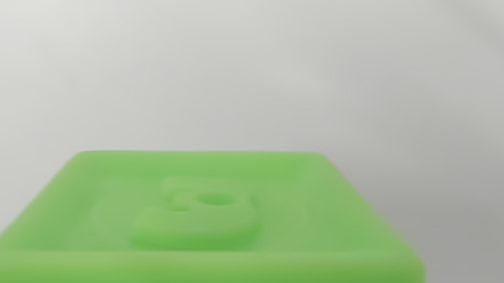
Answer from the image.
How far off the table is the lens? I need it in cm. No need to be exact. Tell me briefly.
The camera is 25 cm above the table.
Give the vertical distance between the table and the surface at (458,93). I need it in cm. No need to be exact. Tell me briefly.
The surface at (458,93) is 0 cm above the table.
